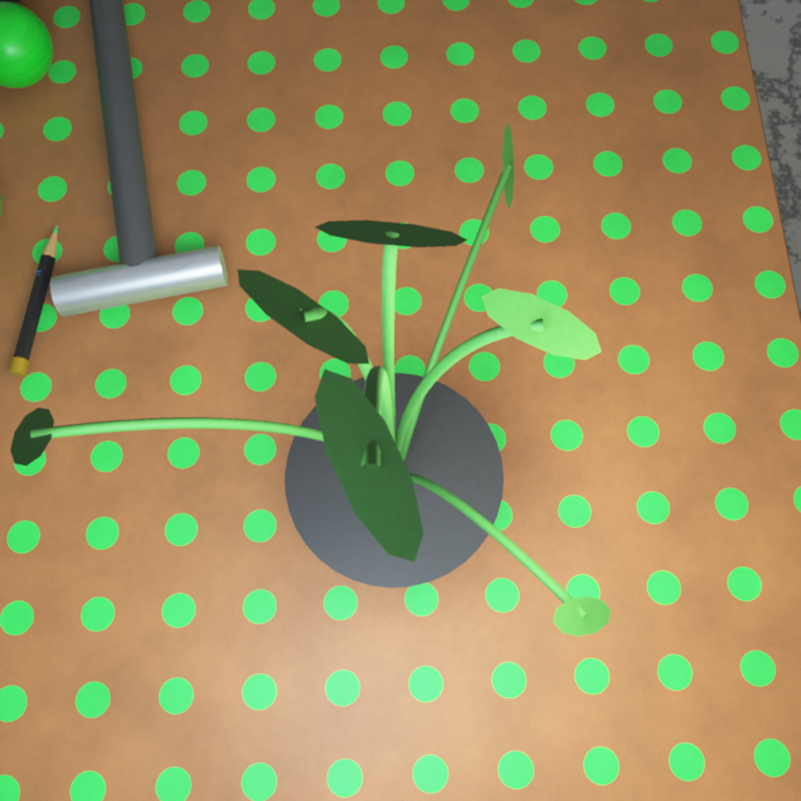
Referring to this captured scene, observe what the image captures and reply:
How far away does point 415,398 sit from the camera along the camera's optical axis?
0.32 metres

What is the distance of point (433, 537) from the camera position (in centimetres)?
43.9

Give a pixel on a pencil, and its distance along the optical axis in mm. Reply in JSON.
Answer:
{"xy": [34, 308], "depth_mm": 577}

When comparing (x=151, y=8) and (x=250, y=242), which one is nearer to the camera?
(x=250, y=242)

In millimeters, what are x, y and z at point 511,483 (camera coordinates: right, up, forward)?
(70, -52, 549)

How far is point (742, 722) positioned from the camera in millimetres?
506

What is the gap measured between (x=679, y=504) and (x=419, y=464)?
19.2cm

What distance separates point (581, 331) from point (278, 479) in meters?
0.33

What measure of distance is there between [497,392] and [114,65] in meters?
0.35

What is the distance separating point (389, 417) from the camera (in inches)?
12.29

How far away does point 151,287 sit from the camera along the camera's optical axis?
1.865ft

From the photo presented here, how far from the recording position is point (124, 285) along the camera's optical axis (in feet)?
1.86

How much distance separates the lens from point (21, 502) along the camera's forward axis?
1.802 ft

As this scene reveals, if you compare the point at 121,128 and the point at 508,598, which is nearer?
the point at 508,598

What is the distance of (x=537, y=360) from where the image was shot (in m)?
0.57

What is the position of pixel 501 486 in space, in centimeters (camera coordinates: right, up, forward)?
(5.1, -4.4, 44.6)

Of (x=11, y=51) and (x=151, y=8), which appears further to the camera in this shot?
(x=151, y=8)

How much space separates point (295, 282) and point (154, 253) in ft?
0.31
